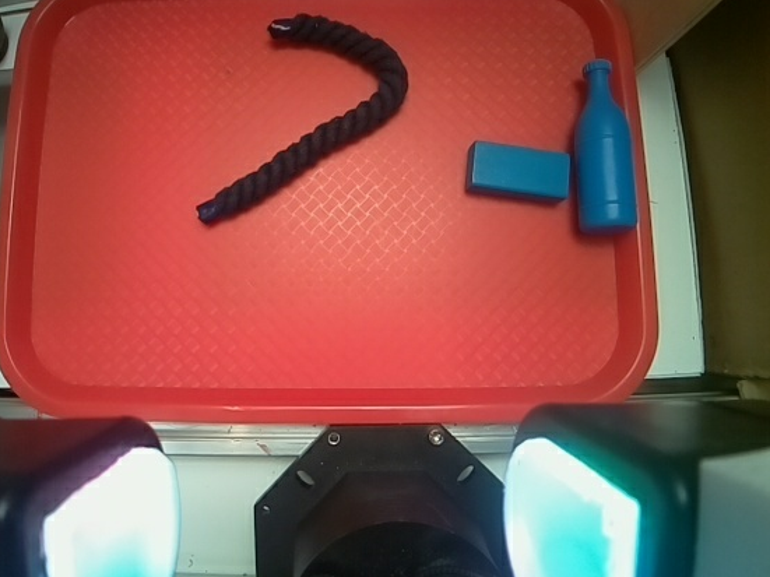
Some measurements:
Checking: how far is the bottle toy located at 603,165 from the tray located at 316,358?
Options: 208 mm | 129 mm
208 mm
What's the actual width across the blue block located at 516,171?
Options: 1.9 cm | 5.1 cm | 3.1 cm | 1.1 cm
3.1 cm
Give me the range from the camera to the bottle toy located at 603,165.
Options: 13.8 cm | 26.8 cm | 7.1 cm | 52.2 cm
26.8 cm
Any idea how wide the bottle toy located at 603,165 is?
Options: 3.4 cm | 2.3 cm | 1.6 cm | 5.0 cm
3.4 cm
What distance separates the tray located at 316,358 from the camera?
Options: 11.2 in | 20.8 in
11.2 in
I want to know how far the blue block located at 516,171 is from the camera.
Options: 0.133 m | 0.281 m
0.281 m
